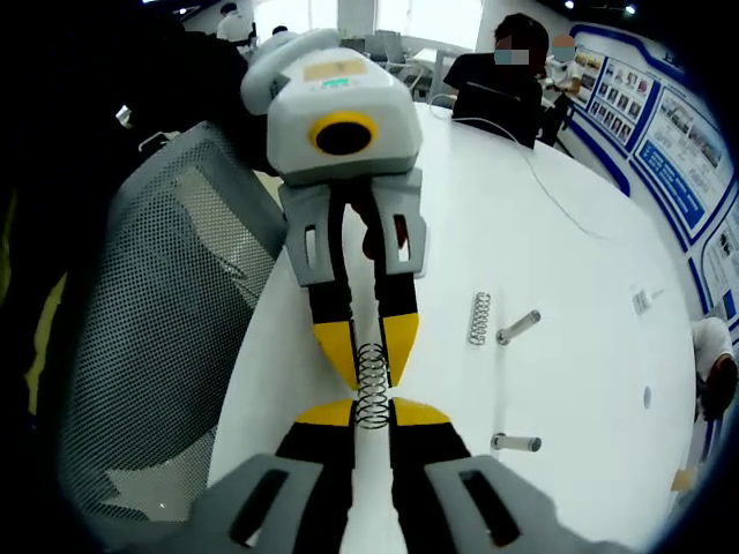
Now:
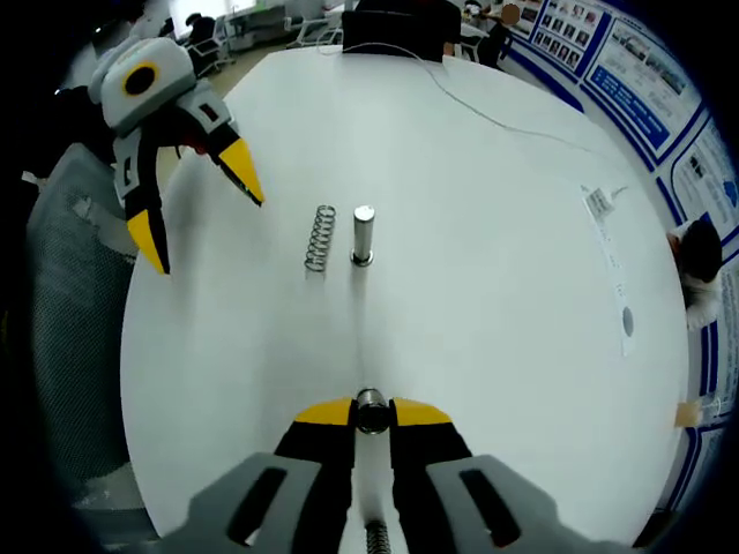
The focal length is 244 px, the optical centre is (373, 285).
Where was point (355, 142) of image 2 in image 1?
[491, 233]
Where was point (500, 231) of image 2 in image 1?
[580, 326]
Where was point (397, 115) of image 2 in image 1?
[515, 211]
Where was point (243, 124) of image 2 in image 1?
hidden
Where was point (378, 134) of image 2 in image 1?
[505, 229]
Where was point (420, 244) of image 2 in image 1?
[537, 332]
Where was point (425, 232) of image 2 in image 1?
[540, 323]
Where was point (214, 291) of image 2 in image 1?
hidden
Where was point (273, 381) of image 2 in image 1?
hidden
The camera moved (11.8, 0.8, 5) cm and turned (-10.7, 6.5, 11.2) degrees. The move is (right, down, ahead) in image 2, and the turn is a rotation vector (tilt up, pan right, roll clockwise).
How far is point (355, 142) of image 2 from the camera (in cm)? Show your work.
Same point in image 1: (491, 233)
Lens distortion: too large to triangulate
Depth ≈ 22.6 cm
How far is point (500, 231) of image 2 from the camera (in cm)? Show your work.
Same point in image 1: (580, 326)
Lens distortion: too large to triangulate
Depth ≈ 20.1 cm
